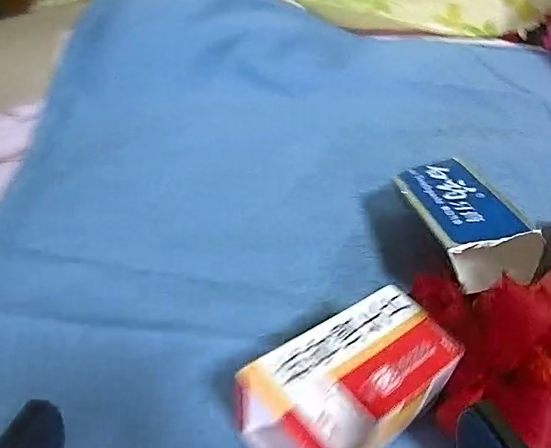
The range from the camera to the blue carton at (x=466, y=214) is 9.1 inches.
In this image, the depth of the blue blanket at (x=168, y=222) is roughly 11.3 inches.
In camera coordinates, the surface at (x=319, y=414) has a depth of 5.6 inches.
